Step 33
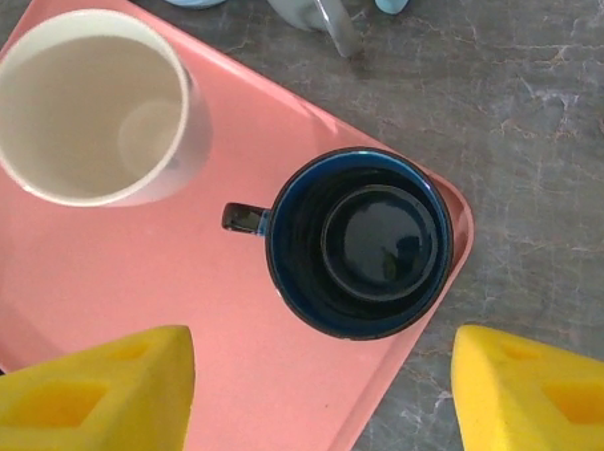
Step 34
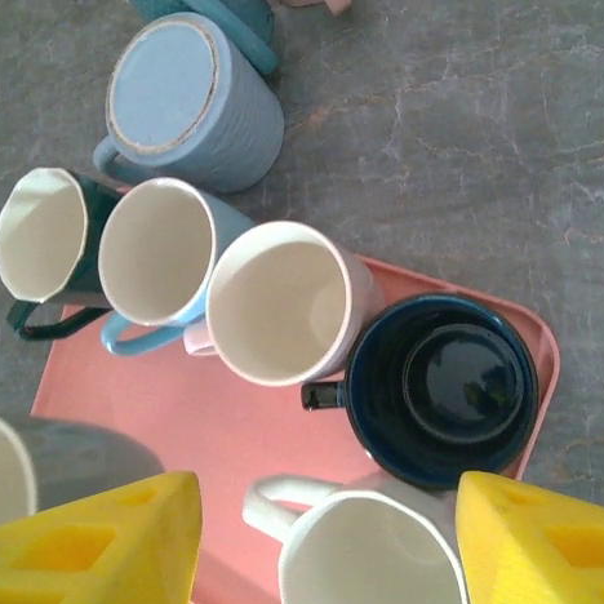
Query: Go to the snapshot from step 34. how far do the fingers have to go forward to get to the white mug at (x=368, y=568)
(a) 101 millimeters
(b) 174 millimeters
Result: (a) 101 millimeters
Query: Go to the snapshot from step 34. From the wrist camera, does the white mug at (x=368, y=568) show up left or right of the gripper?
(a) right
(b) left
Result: (a) right
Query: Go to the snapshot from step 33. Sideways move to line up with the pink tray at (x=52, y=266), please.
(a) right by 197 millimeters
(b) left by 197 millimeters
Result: (b) left by 197 millimeters
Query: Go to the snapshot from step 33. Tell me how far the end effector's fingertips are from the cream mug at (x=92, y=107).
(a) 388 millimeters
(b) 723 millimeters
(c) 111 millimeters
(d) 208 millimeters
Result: (d) 208 millimeters
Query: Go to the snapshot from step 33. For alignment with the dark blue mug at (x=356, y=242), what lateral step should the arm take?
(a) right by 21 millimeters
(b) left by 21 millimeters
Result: (a) right by 21 millimeters
